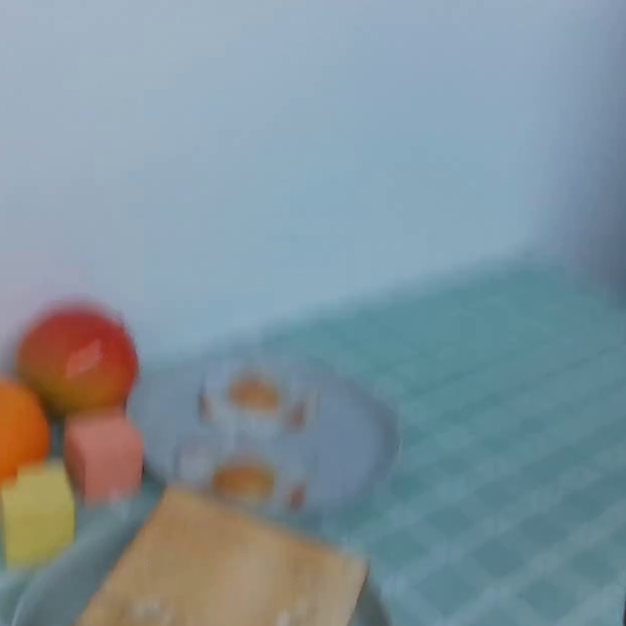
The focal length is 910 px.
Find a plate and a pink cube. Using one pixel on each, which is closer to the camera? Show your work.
Plate: at (61, 589), depth ~ 47.5 cm
Pink cube: at (101, 437), depth ~ 54.7 cm
Depths: 47.5 < 54.7
Closer: plate
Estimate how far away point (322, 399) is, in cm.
70.2
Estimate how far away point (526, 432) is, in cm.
72.1
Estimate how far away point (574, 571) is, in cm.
58.6
